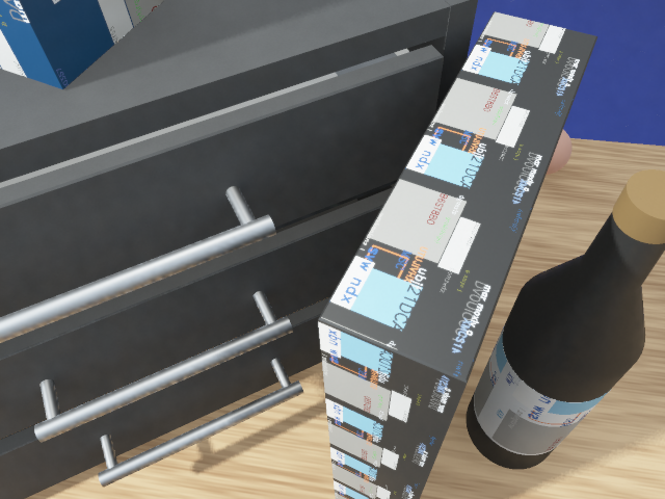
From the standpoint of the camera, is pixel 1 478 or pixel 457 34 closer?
pixel 457 34

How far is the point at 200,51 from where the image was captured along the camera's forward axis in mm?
278

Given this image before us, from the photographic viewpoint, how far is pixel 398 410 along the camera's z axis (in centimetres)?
23.6

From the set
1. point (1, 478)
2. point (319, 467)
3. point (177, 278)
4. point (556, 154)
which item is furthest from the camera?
point (556, 154)

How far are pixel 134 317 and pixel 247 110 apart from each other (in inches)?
5.90

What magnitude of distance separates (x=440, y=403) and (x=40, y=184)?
0.636ft

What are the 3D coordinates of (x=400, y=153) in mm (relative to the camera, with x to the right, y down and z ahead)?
(41, -57, 346)

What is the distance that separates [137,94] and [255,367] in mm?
267

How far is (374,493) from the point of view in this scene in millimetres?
360

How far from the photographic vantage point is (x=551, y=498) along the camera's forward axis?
1.525ft

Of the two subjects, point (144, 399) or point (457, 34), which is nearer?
point (457, 34)

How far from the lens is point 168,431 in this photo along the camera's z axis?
48.5 cm

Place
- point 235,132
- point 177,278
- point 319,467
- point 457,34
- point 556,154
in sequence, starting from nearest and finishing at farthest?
point 235,132 → point 457,34 → point 177,278 → point 319,467 → point 556,154

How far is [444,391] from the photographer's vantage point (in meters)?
0.203

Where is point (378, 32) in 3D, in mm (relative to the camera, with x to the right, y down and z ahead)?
(23, -107, 286)

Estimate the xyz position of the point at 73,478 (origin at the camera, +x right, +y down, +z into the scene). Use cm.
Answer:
(-21.7, 19.2, 48.3)

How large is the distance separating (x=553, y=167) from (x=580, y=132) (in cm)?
142.1

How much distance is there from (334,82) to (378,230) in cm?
10.1

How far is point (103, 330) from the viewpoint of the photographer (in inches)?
13.52

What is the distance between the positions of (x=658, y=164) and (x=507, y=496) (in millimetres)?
434

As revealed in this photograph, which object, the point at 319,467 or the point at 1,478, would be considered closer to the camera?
the point at 1,478

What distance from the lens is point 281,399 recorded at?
1.483ft

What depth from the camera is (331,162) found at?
0.324m
